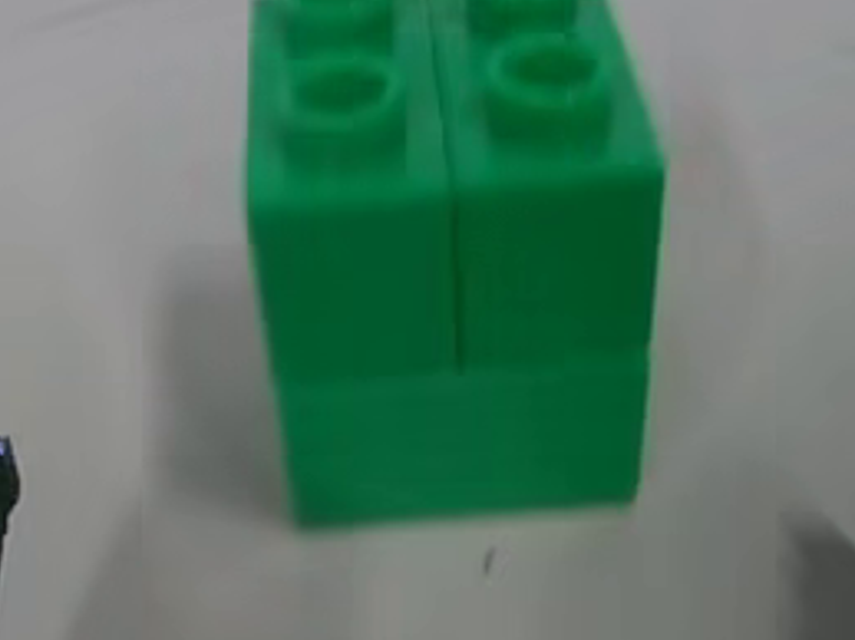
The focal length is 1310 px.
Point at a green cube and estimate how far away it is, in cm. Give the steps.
Position in the image: (348, 153)
Endpoints: (248, 175), (445, 159)
Span in pixels = sqrt((445 - 248)^2 + (175 - 159)^2) = 198 px
Actual span: about 1.4 cm
Depth = focal length * actual span / span in pixels = 1310 * 1.4 / 198 = 9.3 cm
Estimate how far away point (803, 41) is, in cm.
17.0
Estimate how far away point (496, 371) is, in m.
0.105
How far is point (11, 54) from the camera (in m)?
0.185
